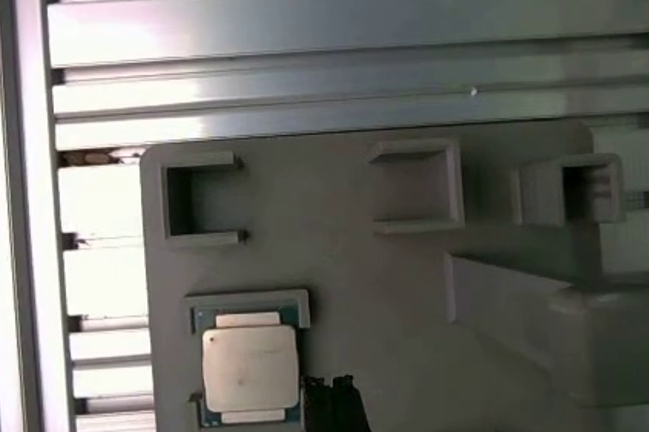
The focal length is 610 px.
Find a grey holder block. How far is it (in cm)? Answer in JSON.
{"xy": [553, 187], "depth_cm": 25.5}
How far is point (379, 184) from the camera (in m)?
0.288
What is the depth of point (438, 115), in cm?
29.7
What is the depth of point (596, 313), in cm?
15.1
